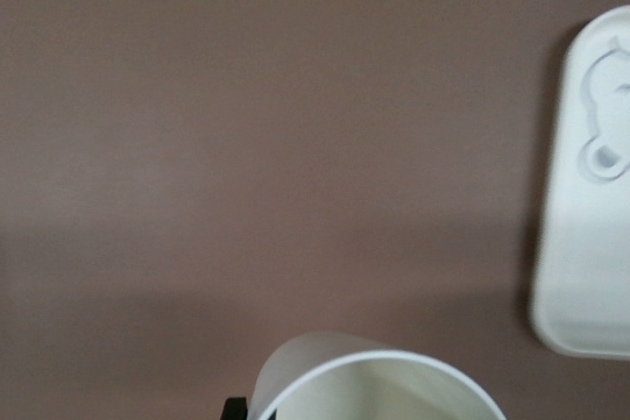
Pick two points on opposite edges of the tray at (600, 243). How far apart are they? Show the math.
Actual span ~ 21.5 cm
Opposite edges: (588, 23), (588, 356)
Apparent span = 356 - 23 = 333 px
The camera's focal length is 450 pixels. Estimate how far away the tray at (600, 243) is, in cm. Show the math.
Distance from the camera = focal length * actual span / apparent span = 450 * 21.5 / 333 = 29.1 cm
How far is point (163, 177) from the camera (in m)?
0.320
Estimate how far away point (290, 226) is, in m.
0.318
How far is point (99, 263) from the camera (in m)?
0.332
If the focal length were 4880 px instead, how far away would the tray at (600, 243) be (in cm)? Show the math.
Distance from the camera = focal length * actual span / apparent span = 4880 * 21.5 / 333 = 315.1 cm
